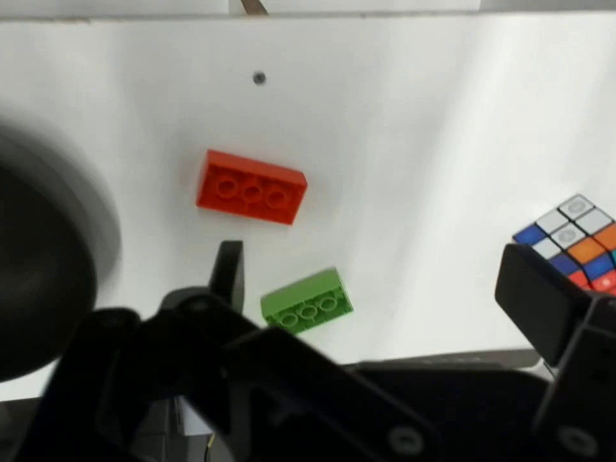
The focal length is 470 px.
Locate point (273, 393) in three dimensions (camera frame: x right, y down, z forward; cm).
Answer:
(-0.6, 2.9, 8.4)

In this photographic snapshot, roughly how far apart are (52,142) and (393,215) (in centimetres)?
23.0

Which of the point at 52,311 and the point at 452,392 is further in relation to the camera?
the point at 52,311

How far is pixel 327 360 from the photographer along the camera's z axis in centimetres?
8.9

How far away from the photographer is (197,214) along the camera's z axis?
1.053ft

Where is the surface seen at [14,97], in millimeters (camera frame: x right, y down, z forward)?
(-166, -76, 258)

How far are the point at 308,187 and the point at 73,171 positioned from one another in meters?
0.152

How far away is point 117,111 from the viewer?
27.3 centimetres

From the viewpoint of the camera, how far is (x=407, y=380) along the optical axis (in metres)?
0.092

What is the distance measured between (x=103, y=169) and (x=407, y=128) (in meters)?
0.196

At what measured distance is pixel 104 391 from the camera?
0.272ft

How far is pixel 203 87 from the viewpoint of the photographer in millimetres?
275

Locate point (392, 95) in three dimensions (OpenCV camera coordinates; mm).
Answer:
(52, -85, 298)

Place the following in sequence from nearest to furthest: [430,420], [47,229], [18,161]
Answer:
1. [430,420]
2. [18,161]
3. [47,229]

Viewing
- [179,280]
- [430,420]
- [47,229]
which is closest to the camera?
[430,420]

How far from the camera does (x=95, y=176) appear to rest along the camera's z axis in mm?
293

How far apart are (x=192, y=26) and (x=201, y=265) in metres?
0.165

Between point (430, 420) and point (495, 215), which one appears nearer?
point (430, 420)

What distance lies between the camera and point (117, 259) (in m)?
0.330

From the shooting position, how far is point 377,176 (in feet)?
1.075

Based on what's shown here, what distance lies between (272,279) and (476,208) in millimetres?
161

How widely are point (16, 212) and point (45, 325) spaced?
0.074m

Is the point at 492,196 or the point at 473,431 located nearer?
the point at 473,431
